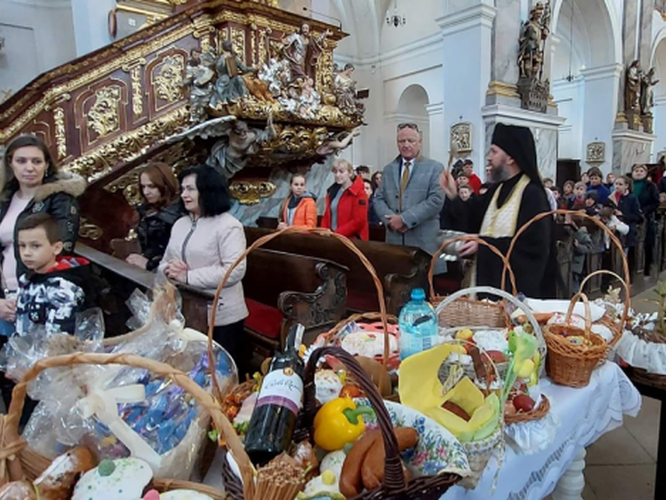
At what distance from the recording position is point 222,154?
218 inches

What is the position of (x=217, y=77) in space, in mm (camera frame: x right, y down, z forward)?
(-1206, -1859, 5253)

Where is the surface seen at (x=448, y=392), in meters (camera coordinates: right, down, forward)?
(0.30, 0.37, 1.16)

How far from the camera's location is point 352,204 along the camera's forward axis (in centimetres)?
415

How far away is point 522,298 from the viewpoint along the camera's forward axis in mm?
1881

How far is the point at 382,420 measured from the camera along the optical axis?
0.85m

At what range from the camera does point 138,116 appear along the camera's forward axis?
217 inches

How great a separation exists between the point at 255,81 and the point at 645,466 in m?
4.92

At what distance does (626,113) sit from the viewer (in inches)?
421

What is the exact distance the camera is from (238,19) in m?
5.30

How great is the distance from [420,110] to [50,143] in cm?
1182

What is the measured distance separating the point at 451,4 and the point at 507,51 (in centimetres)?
129

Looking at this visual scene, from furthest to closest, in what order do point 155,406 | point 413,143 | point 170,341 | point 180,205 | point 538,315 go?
point 413,143
point 180,205
point 538,315
point 170,341
point 155,406

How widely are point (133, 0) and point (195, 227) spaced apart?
7.47 metres

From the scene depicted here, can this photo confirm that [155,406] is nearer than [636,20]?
Yes

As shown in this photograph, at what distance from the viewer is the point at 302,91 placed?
5.73m

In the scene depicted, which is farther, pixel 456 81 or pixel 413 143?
pixel 456 81

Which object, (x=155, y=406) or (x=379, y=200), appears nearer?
(x=155, y=406)

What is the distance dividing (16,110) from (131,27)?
10.4 ft

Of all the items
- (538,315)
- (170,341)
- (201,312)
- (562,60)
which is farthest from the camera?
(562,60)

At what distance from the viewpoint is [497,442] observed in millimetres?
1039

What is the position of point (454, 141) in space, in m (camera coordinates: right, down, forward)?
(2.26, -1.98, 8.26)

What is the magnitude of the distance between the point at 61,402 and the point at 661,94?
18.4 m
